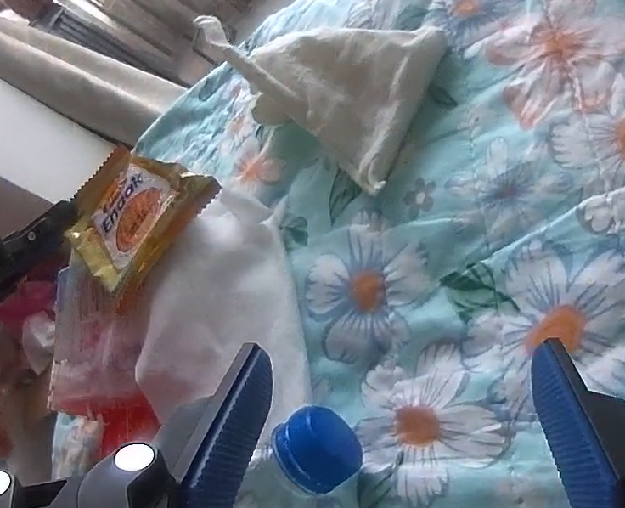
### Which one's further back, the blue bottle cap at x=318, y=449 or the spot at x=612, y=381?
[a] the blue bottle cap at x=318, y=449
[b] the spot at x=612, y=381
a

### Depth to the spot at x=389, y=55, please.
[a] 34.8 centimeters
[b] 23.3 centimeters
b

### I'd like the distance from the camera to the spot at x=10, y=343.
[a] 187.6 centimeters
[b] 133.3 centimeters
b

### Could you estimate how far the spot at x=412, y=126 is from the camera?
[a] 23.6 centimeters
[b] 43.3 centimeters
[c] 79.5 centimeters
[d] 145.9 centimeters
a

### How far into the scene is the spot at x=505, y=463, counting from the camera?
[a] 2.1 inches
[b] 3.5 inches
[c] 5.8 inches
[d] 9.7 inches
c

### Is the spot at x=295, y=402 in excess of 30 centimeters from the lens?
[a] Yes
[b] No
b

